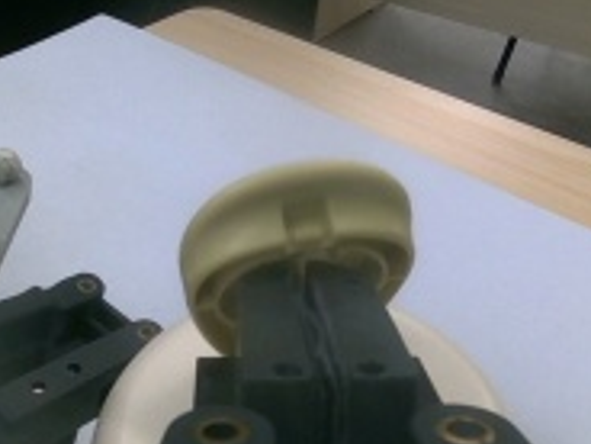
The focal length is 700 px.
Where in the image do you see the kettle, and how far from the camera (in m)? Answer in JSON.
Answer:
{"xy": [136, 435], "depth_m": 0.103}

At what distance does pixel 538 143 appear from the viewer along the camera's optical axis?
44.4 cm

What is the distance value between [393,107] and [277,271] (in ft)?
1.278

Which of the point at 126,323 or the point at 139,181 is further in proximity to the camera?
the point at 139,181

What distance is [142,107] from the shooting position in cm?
43.0

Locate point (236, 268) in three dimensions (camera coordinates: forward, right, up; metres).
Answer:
(0.099, -0.009, -0.007)

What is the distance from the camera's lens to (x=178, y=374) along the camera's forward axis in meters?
0.119

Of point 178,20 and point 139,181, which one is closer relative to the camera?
point 139,181

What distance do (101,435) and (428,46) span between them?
1.940 meters

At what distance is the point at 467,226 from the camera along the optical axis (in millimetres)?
345

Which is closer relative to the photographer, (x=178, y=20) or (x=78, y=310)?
(x=78, y=310)

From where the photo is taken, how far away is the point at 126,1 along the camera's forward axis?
3.196 ft

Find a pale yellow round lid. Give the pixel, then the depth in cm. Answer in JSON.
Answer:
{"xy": [297, 236], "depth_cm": 9.8}

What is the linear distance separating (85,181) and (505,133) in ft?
0.849

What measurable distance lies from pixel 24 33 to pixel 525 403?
784mm

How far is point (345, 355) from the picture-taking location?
79 millimetres

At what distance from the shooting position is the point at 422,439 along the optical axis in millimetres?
70

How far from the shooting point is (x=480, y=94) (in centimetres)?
176.2

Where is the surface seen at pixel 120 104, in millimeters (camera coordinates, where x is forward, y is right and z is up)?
(432, -109, 72)
